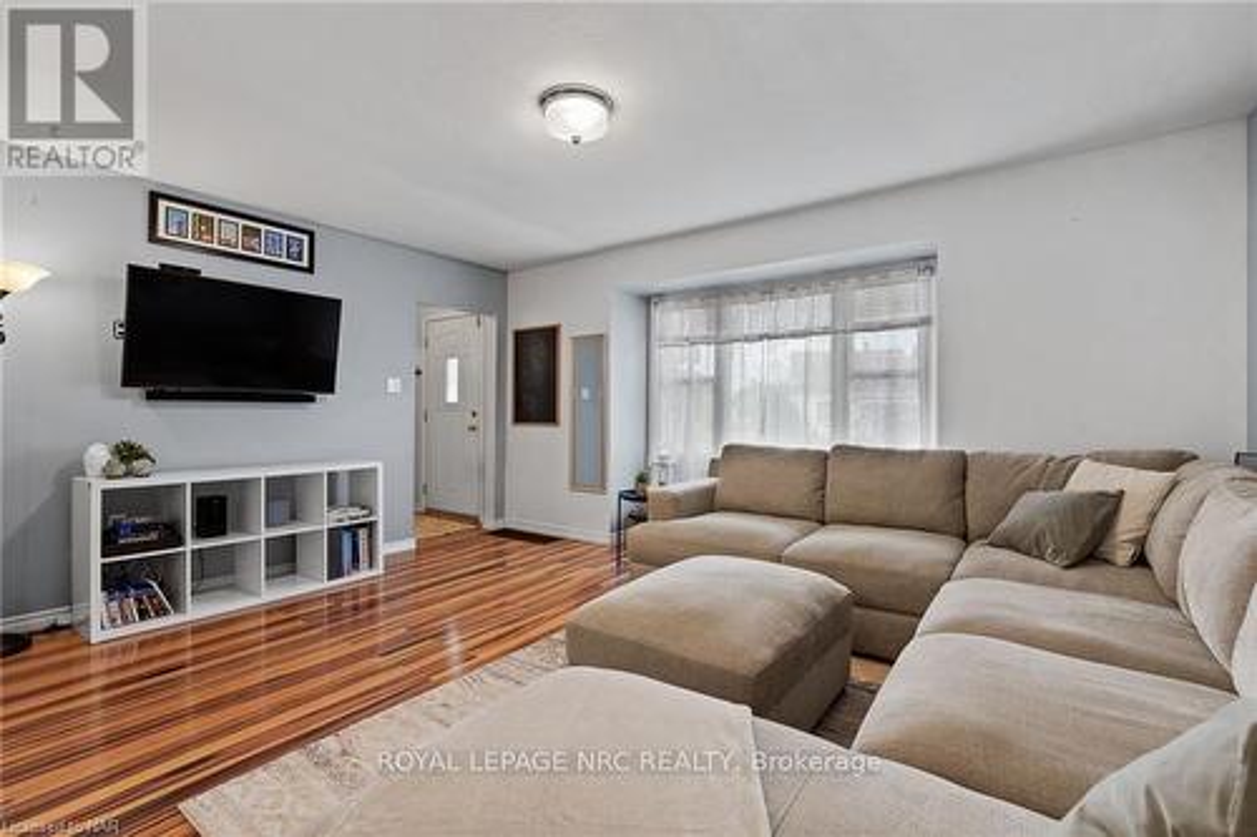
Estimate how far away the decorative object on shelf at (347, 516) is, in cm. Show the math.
Endpoints: (326, 517), (372, 510)
True size ~ 30.7 cm
Size in pixels = sqrt((372 - 326)**2 + (517 - 510)**2) = 47 px
Focal length ~ 570 px
Distance from the camera = focal length * true size / size in pixels = 570 * 30.7 / 47 = 372.3 cm
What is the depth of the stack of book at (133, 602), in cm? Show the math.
Endpoints: (102, 619), (171, 604)
True size ~ 35.5 cm
Size in pixels = sqrt((171 - 102)**2 + (619 - 604)**2) = 71 px
Distance from the camera = focal length * true size / size in pixels = 570 * 35.5 / 71 = 285.0 cm
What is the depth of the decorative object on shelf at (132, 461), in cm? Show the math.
Endpoints: (104, 464), (156, 463)
True size ~ 26.6 cm
Size in pixels = sqrt((156 - 104)**2 + (464 - 463)**2) = 52 px
Distance from the camera = focal length * true size / size in pixels = 570 * 26.6 / 52 = 291.6 cm
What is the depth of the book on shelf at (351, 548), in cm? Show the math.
Endpoints: (350, 525), (350, 576)
True size ~ 33.5 cm
Size in pixels = 576 - 525 = 51 px
Distance from the camera = focal length * true size / size in pixels = 570 * 33.5 / 51 = 374.4 cm
